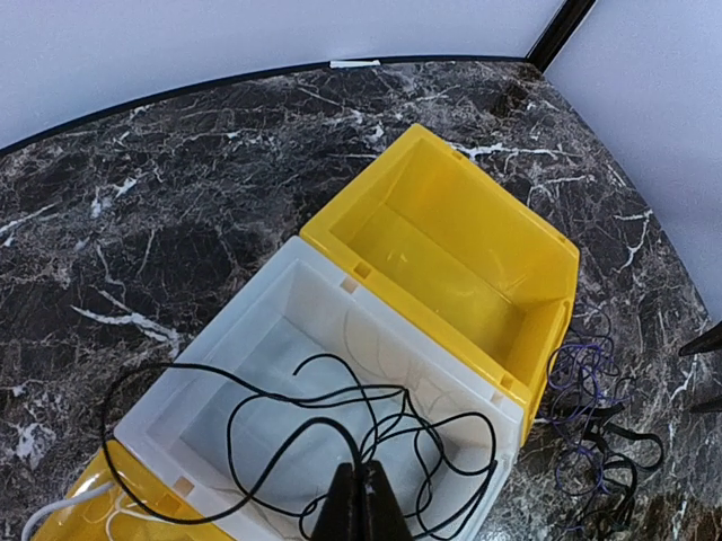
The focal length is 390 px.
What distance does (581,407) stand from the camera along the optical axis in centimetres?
26.5

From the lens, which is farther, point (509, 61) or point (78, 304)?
point (509, 61)

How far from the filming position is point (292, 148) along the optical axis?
304 millimetres

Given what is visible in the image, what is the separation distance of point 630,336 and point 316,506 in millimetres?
330

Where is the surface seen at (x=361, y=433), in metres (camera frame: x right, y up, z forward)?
(0.006, -0.097, 0.220)

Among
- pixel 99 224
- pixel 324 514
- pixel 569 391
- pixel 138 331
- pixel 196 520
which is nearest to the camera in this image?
pixel 324 514

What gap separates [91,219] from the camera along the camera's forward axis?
0.768 ft

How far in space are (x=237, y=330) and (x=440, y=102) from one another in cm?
33.9

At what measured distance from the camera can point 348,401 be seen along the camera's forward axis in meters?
0.226

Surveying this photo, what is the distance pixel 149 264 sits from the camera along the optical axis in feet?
0.765

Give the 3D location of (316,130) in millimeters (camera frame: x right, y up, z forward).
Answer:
(-30, 123, 319)

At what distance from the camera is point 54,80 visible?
240mm

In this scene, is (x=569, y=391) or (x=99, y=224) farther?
(x=569, y=391)

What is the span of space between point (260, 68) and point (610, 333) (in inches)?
17.42

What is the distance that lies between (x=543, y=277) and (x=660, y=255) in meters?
0.301

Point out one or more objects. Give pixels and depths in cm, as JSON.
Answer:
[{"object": "white bin", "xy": [214, 361], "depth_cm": 15.5}]

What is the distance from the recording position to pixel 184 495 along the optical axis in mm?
120

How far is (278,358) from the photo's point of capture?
0.745 feet
